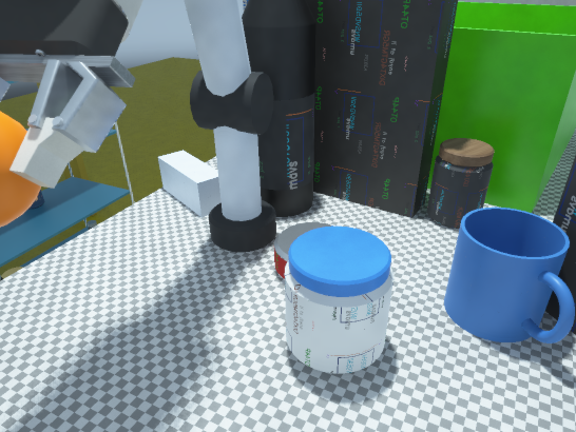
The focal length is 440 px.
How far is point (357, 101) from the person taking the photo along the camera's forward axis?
556mm

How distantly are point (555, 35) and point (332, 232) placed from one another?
14.04 inches

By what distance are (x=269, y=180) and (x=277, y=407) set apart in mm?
302

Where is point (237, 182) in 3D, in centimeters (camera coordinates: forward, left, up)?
(48.9, 5.5, 3.6)

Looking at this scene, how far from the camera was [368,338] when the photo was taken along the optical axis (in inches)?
13.49

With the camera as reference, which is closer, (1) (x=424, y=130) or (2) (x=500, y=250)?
(2) (x=500, y=250)

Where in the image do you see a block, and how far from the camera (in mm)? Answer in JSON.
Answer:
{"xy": [190, 181], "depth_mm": 584}

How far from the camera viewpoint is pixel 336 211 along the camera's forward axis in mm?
603

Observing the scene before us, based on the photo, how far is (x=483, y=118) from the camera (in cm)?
57.3

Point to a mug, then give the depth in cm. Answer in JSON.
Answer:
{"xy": [507, 281], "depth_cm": 35.8}

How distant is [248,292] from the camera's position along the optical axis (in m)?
0.455

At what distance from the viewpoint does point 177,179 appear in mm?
616

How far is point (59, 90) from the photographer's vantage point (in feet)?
0.701

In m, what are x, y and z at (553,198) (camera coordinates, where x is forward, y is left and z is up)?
(0.625, -0.377, 0.025)

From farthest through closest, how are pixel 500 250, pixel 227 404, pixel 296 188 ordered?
pixel 296 188 → pixel 500 250 → pixel 227 404

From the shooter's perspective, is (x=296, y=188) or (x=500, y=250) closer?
(x=500, y=250)

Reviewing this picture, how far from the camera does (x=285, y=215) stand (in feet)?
1.935

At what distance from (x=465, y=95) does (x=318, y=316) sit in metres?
0.396

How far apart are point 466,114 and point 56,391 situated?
1.813 feet

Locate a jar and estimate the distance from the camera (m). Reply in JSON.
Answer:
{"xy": [338, 298], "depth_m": 0.321}
